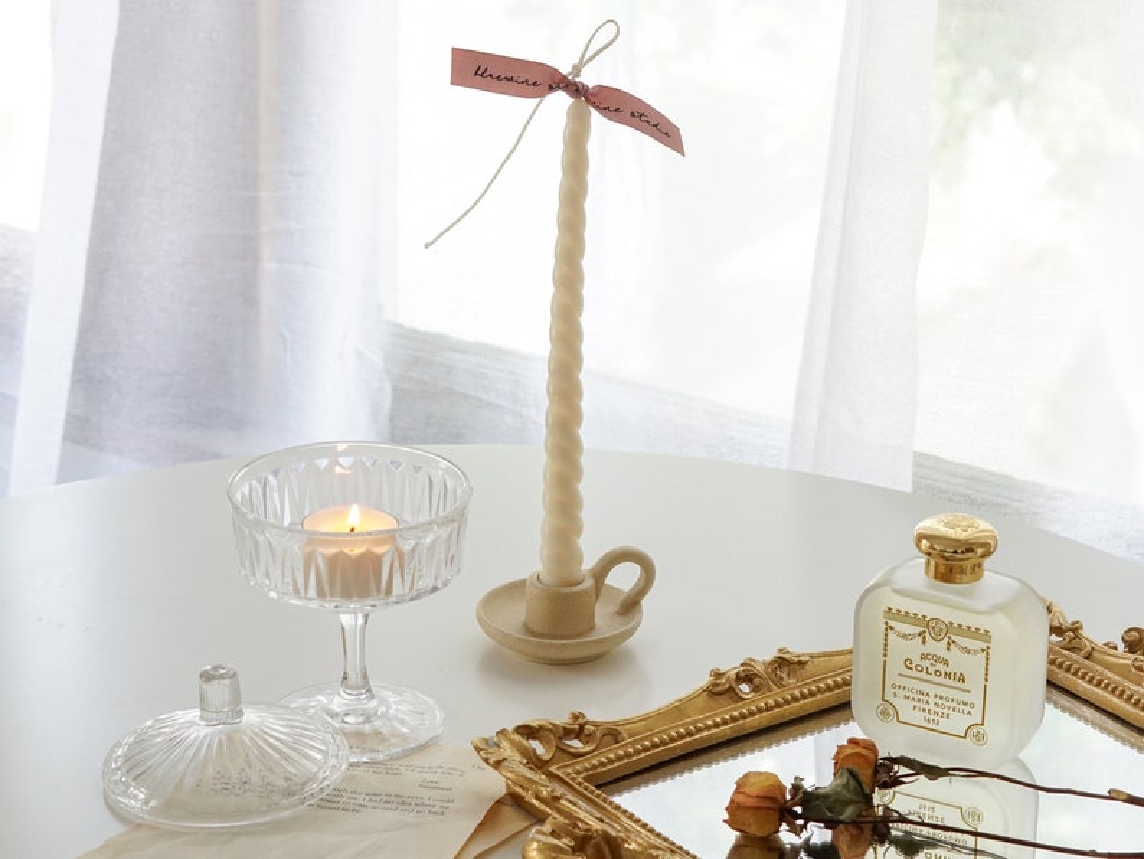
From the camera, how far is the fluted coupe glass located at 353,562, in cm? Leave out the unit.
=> 98.4
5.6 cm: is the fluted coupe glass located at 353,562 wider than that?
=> yes
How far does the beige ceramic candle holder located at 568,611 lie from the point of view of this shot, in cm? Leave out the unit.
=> 107.8
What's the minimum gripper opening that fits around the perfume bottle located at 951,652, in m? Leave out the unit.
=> 0.079
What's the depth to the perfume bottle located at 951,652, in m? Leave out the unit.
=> 0.968
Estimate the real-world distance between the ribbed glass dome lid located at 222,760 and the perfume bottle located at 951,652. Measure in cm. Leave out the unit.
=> 30.1
